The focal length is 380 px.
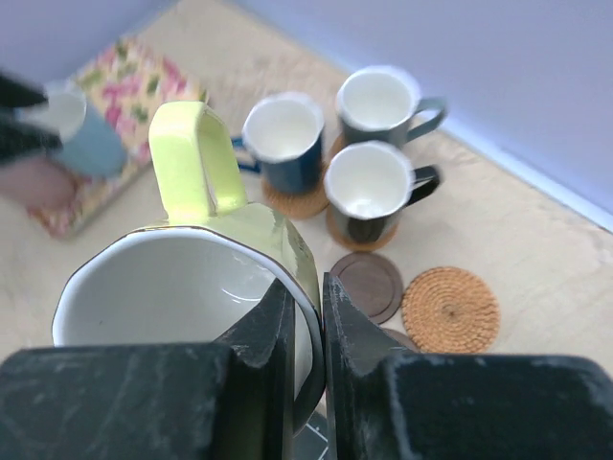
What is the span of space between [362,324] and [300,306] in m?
0.03

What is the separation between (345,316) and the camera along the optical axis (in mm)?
96

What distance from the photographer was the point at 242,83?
574 millimetres

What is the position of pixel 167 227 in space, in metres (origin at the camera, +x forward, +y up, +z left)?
(0.111, 0.002, 0.044)

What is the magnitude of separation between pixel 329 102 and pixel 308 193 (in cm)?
15.9

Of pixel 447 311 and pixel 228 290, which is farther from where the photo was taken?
pixel 447 311

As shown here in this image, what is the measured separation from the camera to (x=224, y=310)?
7.05 inches

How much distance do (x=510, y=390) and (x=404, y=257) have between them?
0.44m

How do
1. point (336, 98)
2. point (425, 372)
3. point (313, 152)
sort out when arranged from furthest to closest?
1. point (336, 98)
2. point (313, 152)
3. point (425, 372)

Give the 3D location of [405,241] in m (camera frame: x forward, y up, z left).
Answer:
(0.466, -0.006, -0.113)

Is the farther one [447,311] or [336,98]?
[336,98]

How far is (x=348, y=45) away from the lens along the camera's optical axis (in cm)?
57.3

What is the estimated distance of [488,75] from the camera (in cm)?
44.6

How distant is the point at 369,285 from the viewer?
445 mm

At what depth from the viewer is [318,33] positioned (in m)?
0.60

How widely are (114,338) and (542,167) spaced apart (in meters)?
0.54

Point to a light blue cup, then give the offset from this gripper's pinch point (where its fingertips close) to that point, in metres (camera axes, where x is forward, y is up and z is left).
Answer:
(81, 133), offset (0.288, 0.138, 0.271)

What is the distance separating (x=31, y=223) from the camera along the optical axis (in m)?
0.52
